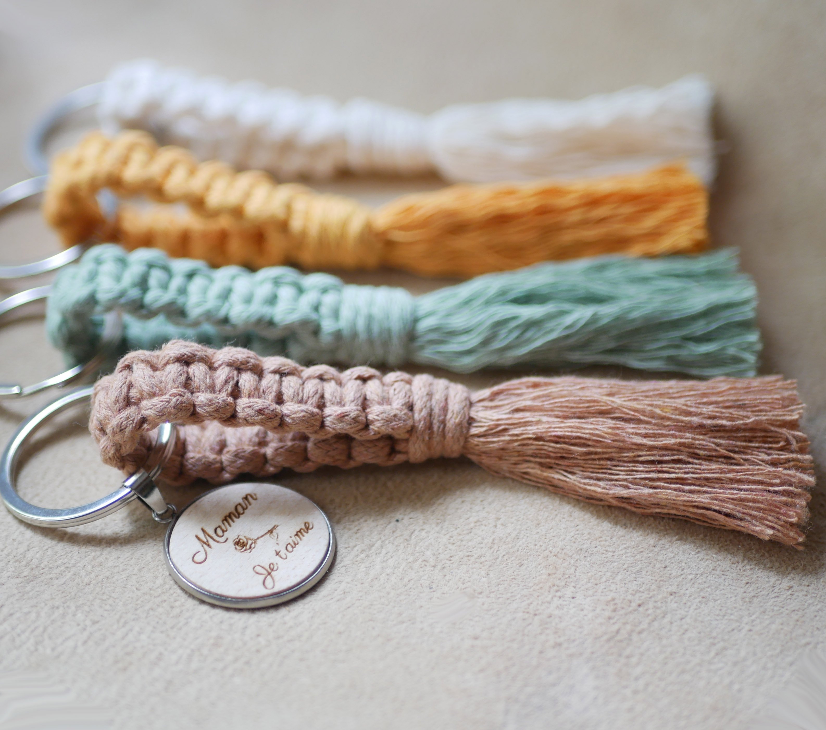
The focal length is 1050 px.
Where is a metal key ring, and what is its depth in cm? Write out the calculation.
Location: (55, 121)
Opposite edges: (25, 161), (98, 81)
Span in the image = √((98 − 25)² + (161 − 81)²) = 108 px
True span ≈ 2.2 cm
Depth = focal length × true span ÷ span in the image = 1050 × 2.2 ÷ 108 = 21.4 cm
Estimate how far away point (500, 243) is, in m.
0.193
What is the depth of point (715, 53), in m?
0.211
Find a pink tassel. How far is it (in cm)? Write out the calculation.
Location: (491, 426)
Opposite edges: (95, 401), (808, 461)
Span in the image = √((808 − 95)² + (461 − 401)²) = 716 px
True span ≈ 11.0 cm
Depth = focal length × true span ÷ span in the image = 1050 × 11.0 ÷ 716 = 16.1 cm
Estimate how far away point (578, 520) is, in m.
0.161
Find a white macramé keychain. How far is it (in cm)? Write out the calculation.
Location: (398, 134)
Opposite edges: (41, 119), (710, 139)
Span in the image = √((710 − 41)² + (139 − 119)²) = 669 px
True span ≈ 13.1 cm
Depth = focal length × true span ÷ span in the image = 1050 × 13.1 ÷ 669 = 20.6 cm
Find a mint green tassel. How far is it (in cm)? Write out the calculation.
Location: (424, 324)
Opposite edges: (52, 304), (751, 319)
Span in the image = √((751 − 52)² + (319 − 304)²) = 699 px
True span ≈ 11.7 cm
Depth = focal length × true span ÷ span in the image = 1050 × 11.7 ÷ 699 = 17.6 cm
